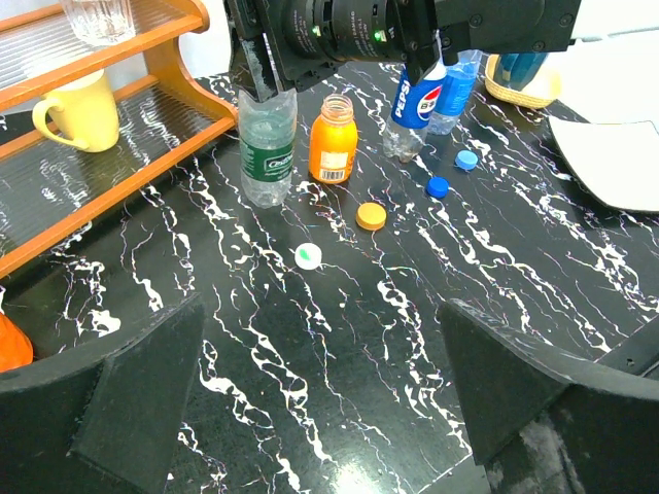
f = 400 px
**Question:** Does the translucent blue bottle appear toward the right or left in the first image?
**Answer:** Right.

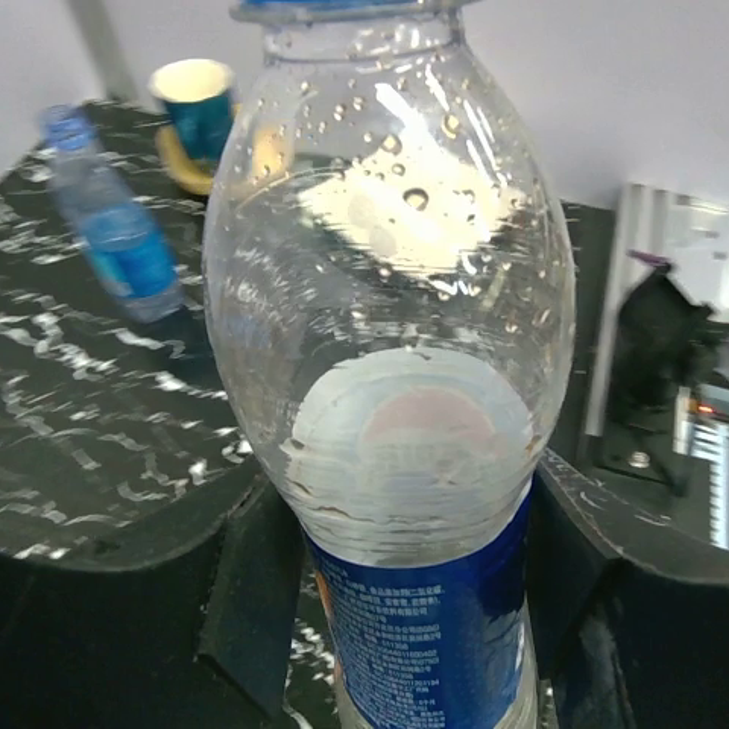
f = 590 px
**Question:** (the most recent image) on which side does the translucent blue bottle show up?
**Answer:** Left.

